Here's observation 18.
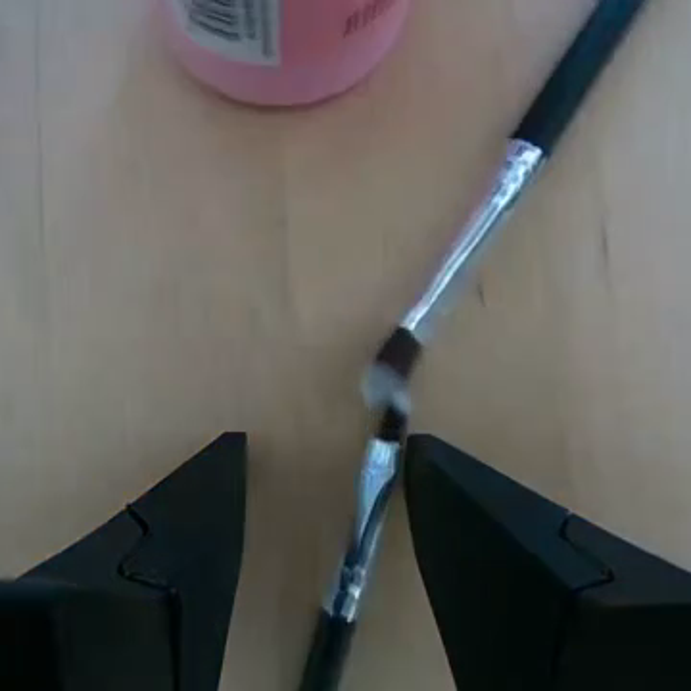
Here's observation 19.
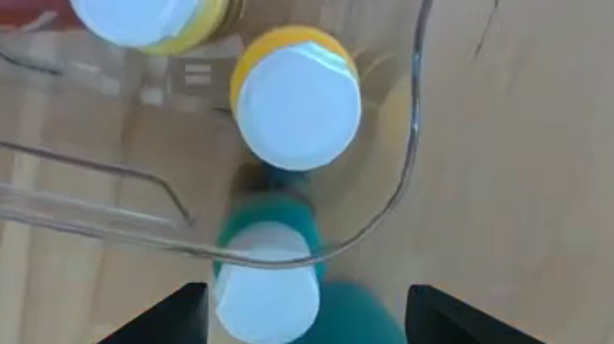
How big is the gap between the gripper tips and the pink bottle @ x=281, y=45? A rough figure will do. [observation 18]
Around 7 centimeters to the pink bottle @ x=281, y=45.
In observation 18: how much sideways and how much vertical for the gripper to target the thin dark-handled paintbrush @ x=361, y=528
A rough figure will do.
The offset is 1 centimeter to the right and 1 centimeter down.
